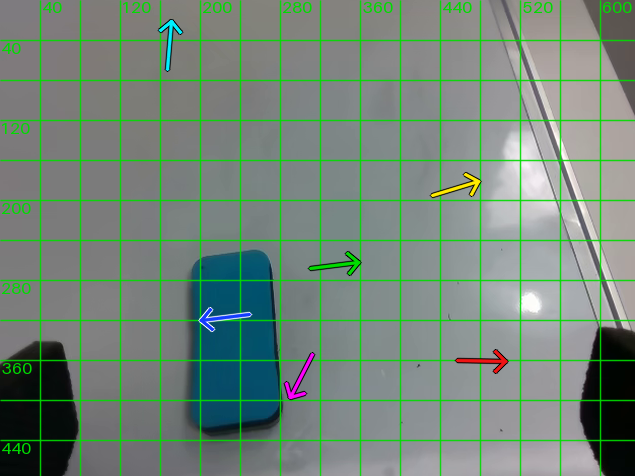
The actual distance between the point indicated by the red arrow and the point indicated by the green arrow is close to 12.6 centimetres.
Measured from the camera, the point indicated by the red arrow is 35.5 centimetres away.
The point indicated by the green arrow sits 40.1 centimetres from the camera.
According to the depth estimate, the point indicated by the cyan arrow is 53.4 centimetres from the camera.
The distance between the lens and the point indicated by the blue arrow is 36.9 centimetres.
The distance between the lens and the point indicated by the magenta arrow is 34.9 centimetres.
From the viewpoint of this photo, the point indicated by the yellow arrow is 43.1 centimetres away.
